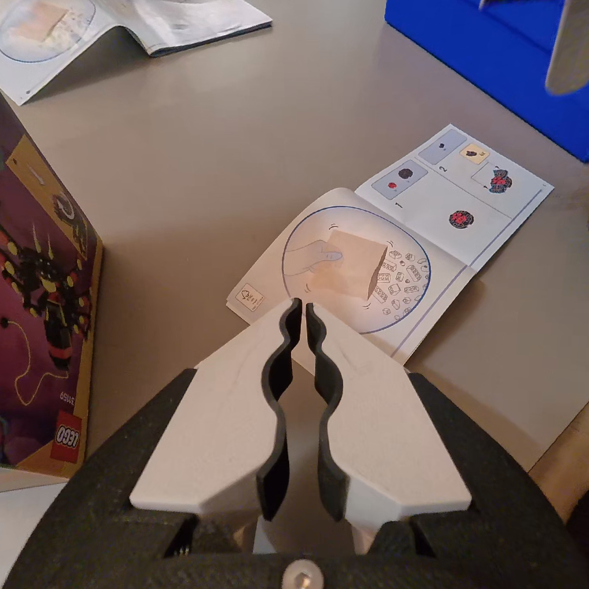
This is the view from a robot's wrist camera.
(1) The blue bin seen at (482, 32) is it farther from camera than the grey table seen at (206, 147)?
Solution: yes
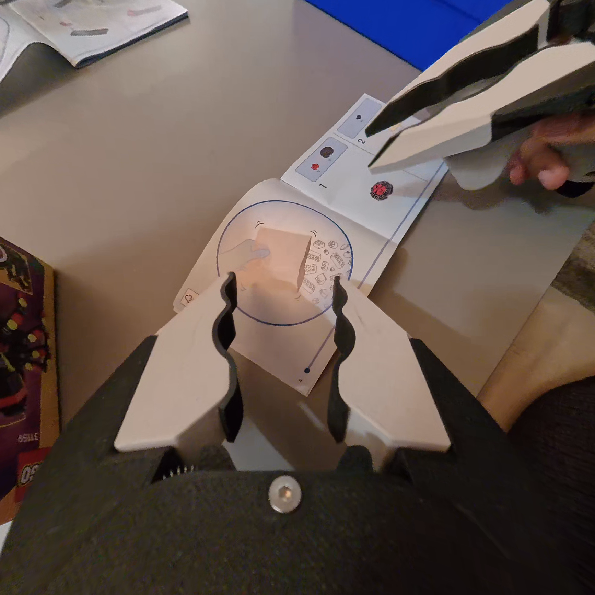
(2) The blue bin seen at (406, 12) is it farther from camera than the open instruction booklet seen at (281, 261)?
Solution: yes
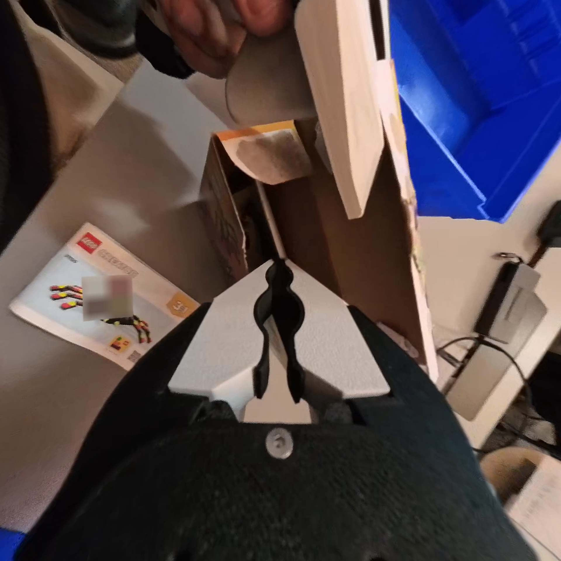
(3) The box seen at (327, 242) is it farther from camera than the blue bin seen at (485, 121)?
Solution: no
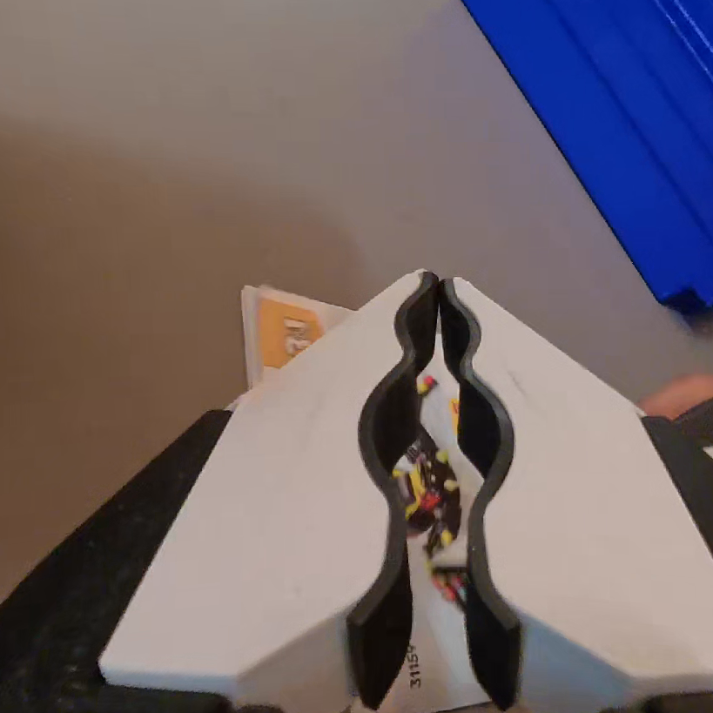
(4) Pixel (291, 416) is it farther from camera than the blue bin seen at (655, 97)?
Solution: no
